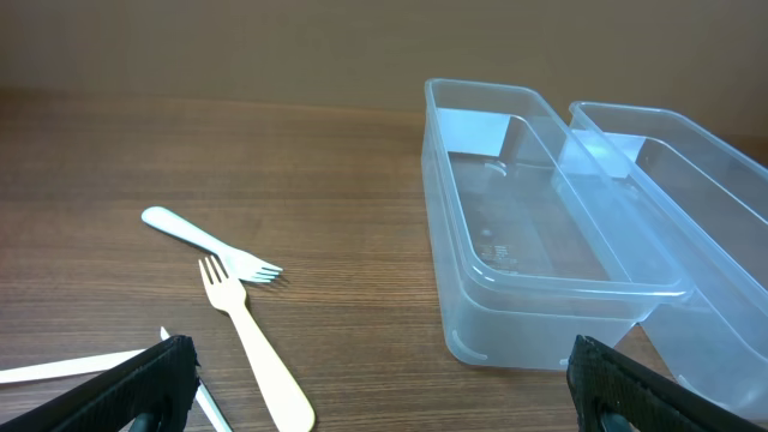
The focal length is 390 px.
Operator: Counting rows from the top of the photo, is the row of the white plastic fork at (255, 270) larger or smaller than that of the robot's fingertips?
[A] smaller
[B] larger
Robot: [A]
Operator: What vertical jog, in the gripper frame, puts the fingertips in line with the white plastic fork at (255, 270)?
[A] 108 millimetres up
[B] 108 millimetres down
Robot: [B]
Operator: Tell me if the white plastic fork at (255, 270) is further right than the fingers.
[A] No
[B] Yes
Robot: [A]
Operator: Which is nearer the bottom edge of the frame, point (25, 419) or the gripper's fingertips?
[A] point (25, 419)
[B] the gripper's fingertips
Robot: [A]
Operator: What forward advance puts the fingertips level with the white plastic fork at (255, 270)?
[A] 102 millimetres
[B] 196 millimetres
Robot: [B]
